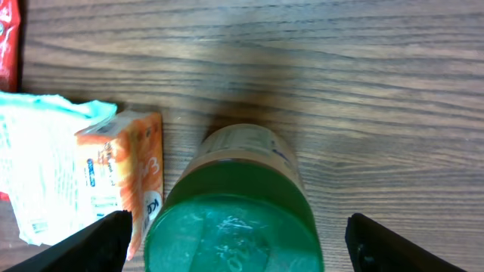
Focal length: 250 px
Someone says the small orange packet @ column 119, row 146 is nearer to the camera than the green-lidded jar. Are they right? No.
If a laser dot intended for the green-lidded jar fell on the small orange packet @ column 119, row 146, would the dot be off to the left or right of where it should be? Left.
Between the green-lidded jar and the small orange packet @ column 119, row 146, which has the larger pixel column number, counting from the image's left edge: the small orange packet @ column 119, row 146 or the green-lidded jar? The green-lidded jar.
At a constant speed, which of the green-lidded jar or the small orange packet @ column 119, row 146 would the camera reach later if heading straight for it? The small orange packet.
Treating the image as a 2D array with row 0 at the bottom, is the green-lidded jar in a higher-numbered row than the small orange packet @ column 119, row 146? No.
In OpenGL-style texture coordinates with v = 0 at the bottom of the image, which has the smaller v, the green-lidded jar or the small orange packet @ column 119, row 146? The green-lidded jar.
